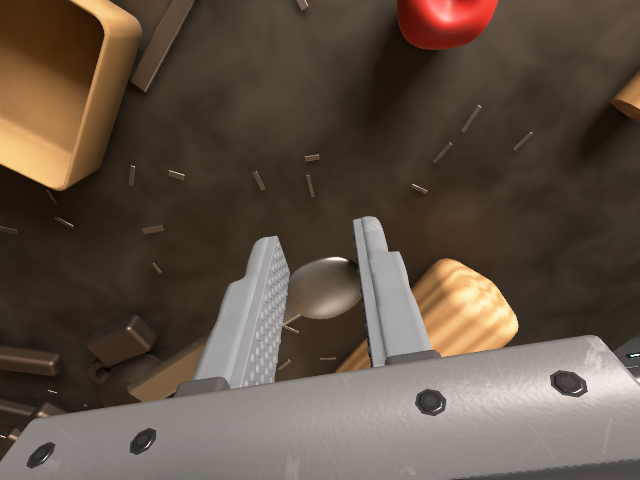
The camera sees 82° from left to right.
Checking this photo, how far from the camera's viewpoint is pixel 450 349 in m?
0.309

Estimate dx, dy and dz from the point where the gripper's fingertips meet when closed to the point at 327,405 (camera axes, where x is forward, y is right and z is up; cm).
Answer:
(-9.2, 0.1, -2.5)

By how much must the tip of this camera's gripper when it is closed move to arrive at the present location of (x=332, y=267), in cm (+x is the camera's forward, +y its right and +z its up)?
(-1.0, 0.5, -0.8)

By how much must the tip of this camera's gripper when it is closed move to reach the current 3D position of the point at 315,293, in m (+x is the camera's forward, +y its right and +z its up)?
(-0.005, -0.002, -0.019)

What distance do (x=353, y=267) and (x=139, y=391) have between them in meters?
0.138

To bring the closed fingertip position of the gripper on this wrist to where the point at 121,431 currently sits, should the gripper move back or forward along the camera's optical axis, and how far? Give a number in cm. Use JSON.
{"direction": "back", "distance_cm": 8.7}

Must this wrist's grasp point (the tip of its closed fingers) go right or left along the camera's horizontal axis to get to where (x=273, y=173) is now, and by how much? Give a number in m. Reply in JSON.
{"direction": "left", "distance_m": 0.040}

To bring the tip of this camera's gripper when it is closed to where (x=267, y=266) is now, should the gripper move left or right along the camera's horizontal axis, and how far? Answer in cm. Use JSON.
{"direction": "left", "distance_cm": 1.9}

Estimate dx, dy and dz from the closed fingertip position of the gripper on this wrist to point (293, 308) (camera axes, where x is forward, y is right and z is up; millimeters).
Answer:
(9, -12, -28)

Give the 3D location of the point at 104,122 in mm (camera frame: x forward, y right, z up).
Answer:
(271, -160, 87)

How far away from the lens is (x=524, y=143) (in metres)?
0.296

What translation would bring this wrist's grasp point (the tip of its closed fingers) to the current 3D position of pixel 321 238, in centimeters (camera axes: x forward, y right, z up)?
(18.9, 0.1, 0.4)

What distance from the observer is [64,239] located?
349mm

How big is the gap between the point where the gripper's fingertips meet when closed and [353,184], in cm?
17.2

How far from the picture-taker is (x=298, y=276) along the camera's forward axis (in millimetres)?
148

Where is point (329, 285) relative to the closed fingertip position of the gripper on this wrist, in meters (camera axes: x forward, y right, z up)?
(-0.007, 0.004, -0.015)

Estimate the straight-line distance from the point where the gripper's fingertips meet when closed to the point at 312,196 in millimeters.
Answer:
170

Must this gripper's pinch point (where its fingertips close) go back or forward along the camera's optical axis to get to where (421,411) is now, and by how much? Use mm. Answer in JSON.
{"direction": "back", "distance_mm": 97}
